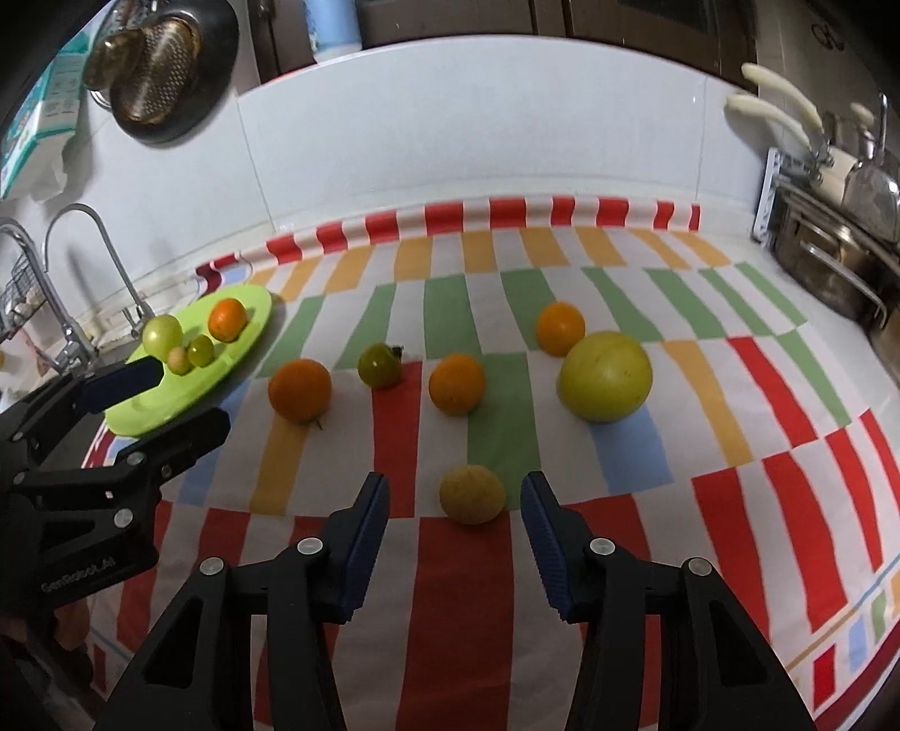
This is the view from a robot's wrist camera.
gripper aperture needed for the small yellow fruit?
2.9 cm

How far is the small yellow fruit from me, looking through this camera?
14.3 cm

